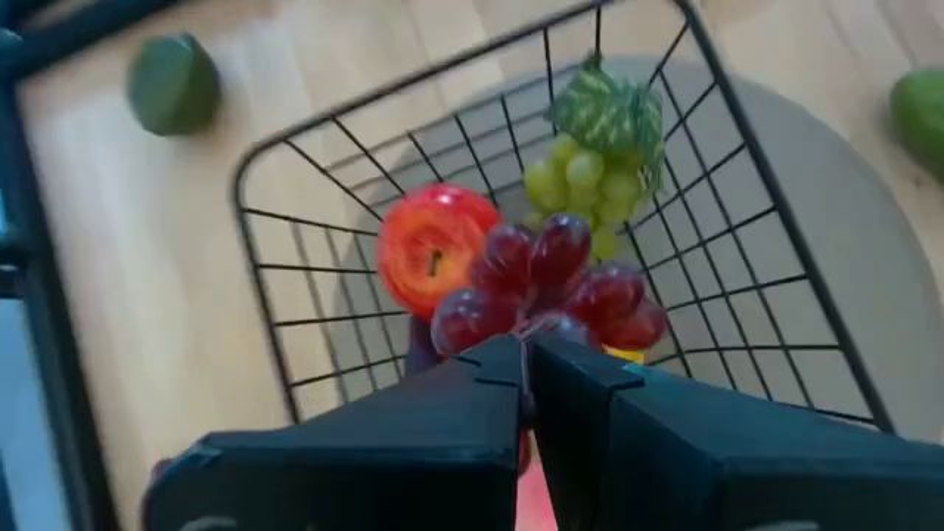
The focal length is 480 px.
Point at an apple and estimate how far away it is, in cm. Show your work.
Position in the image: (437, 223)
Endpoints: (400, 302), (458, 186)
Span in pixels = √((458 − 400)² + (302 − 186)²) = 130 px
Physical span ≈ 7.2 cm
Depth = focal length × physical span ÷ span in pixels = 480 × 7.2 ÷ 130 = 26.6 cm
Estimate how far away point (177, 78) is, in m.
0.340
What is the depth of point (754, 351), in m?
0.287
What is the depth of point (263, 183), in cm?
36.4
